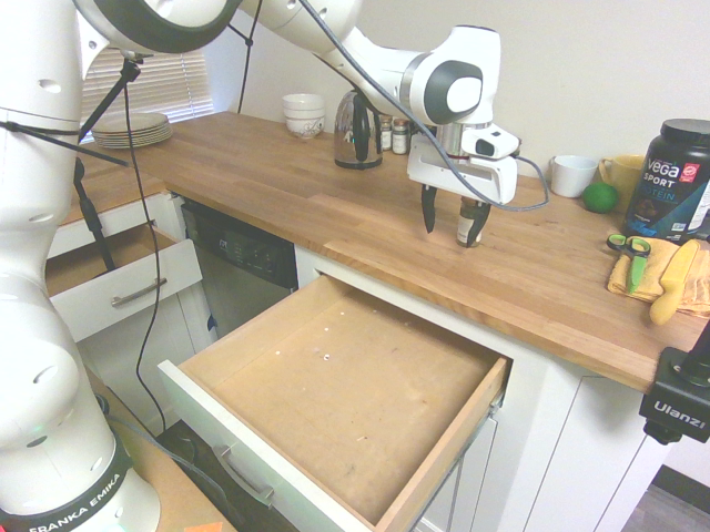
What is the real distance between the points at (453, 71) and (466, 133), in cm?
11.7
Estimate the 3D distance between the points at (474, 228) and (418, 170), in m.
0.144
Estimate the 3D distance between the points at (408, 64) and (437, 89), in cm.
6.0
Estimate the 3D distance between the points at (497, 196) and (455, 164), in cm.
9.0
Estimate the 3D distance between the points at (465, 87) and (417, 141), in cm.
17.7
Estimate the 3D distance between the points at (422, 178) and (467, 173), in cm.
9.3
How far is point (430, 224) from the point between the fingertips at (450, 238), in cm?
4.6
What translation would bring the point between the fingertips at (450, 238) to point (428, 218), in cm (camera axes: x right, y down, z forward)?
-4.1, -3.8, 0.4
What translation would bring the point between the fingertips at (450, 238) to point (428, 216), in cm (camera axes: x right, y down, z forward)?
-4.1, -4.1, 0.2
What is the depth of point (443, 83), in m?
0.561
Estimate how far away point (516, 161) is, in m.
0.675
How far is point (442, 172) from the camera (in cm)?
73.9
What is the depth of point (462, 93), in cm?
58.2
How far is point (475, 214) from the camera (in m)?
0.733
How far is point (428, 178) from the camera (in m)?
0.764
